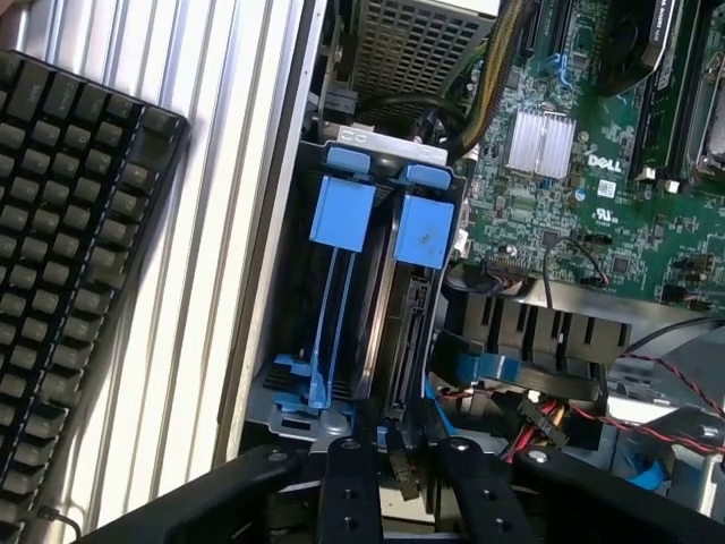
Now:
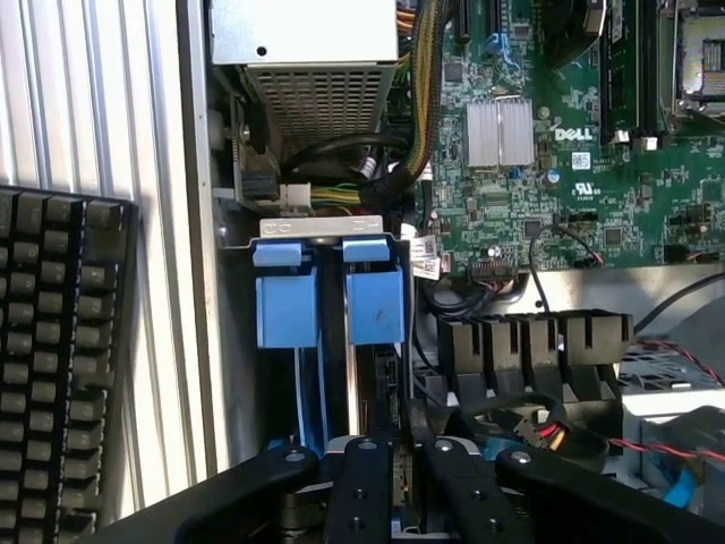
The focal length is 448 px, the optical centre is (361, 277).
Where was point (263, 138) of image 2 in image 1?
[350, 67]
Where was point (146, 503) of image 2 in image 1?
[118, 416]
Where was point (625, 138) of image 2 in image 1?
[652, 176]
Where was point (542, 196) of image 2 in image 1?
[564, 211]
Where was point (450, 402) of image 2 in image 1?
hidden
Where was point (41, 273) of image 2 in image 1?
[86, 160]
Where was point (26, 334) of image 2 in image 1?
[54, 215]
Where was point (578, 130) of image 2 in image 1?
[610, 161]
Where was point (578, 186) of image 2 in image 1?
[599, 211]
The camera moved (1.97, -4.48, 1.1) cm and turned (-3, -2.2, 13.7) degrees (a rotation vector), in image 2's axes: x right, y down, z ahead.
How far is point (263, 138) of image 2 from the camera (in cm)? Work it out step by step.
In image 1: (350, 67)
Lens distortion: small
Without the rotation = (350, 67) rotated by (3, 2.2, -13.7) degrees = (314, 45)
Shift in y = 45 − 138 = -93 px
Pixels from centre = 45 − 277 = -232 px
Depth = (focal length × move down − pixels from centre × move ahead) / shift = (448 × (-4.48) − (-232) × 1.1) / (-93) = (-2007.04 − (-255.2)) / (-93) = -1751.84 / (-93) = 18.8 cm
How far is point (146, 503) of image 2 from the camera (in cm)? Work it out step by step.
In image 1: (118, 416)
Lens distortion: small
Without the rotation = (118, 416) rotated by (3, 2.2, -13.7) degrees = (179, 438)
Shift in y = 438 − 503 = -65 px
Pixels from centre = 438 − 277 = 161 px
Depth = (focal length × move down − pixels from centre × move ahead) / shift = (448 × (-4.48) − 161 × 1.1) / (-65) = (-2007.04 − 177.1) / (-65) = -2184.14 / (-65) = 33.6 cm
